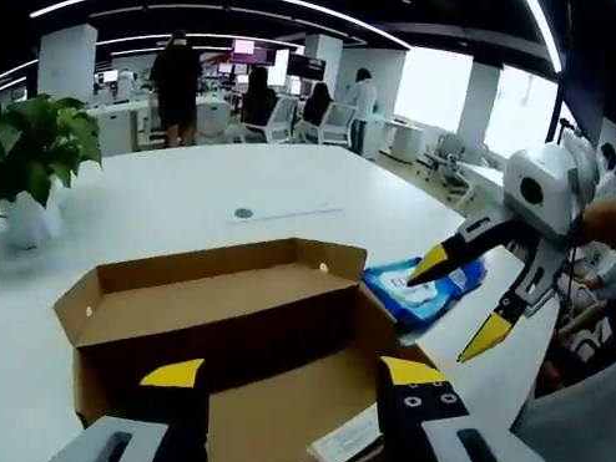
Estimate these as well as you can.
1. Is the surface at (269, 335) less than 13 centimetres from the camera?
no
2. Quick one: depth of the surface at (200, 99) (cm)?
282.5 centimetres
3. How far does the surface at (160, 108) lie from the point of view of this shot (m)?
2.184 metres
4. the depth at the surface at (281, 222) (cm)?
53.8 centimetres
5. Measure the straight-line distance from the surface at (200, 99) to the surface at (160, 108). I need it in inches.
30.6 inches
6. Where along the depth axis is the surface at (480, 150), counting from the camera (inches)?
139.5 inches
